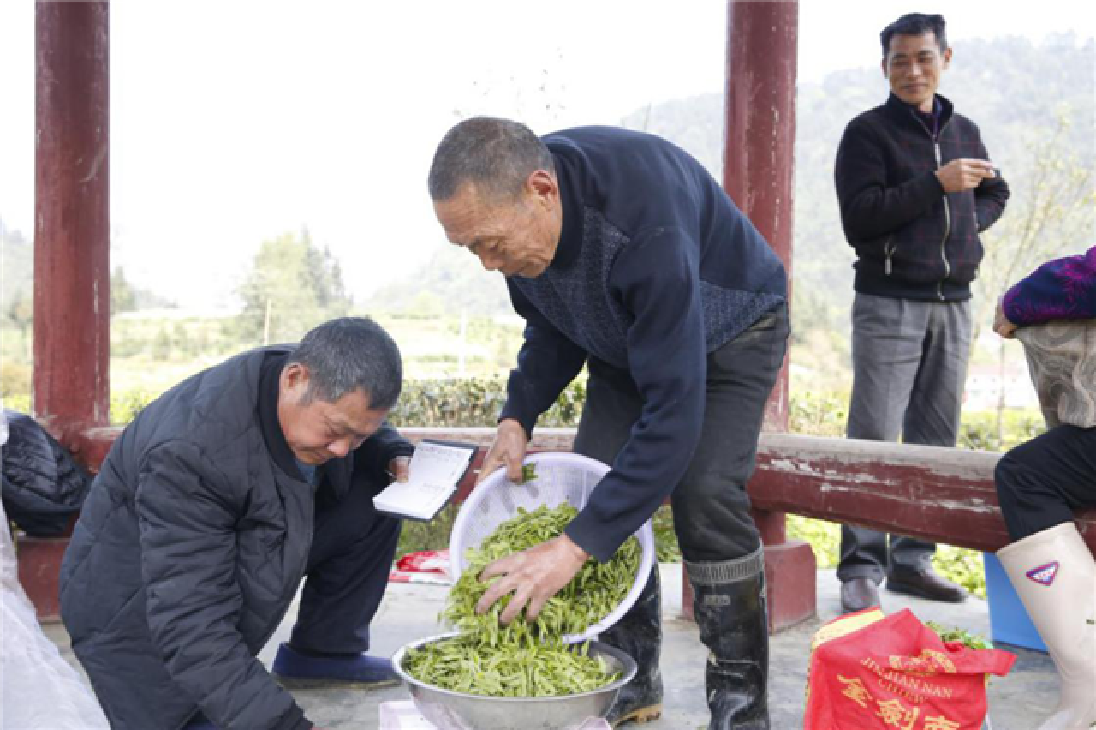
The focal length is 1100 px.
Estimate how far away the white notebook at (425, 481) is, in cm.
315.2
